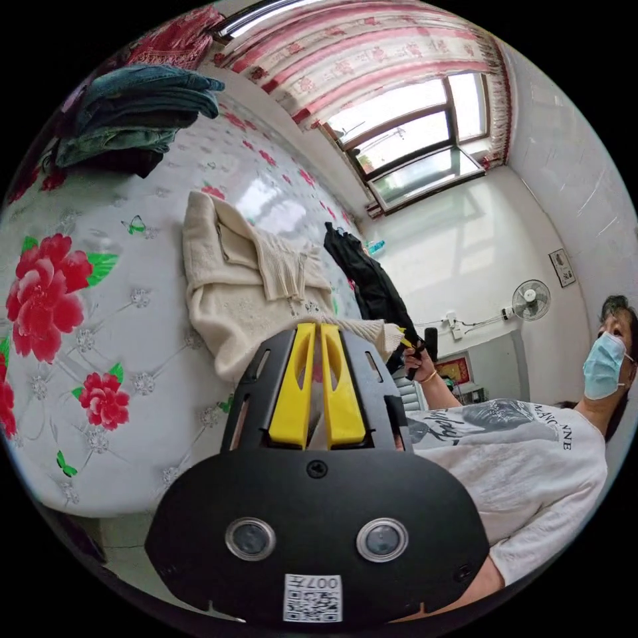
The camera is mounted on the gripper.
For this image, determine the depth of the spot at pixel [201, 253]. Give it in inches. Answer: 11.7 in
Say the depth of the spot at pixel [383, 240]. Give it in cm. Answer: 225.6 cm
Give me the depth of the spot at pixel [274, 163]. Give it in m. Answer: 0.840 m
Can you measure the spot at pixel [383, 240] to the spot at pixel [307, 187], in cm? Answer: 145.8 cm
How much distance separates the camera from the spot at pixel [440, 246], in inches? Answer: 74.8 in
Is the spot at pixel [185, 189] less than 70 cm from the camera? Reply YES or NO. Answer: YES
